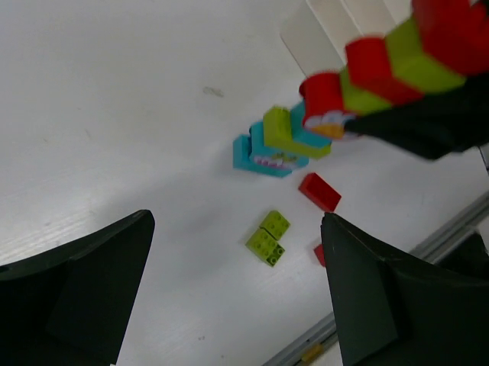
Query: Relative to the lime green lego at pixel [418, 69], is steering to the left a move away from or toward it?
Result: away from
Query: Is the lime green lego at pixel [418, 69] closer to the left or right edge of the photo?
Result: right
Query: If you stood in front of the camera, facing it, which way, left or right, would you turn your head to look straight at the lime brick at pixel [362, 102]?
Result: left
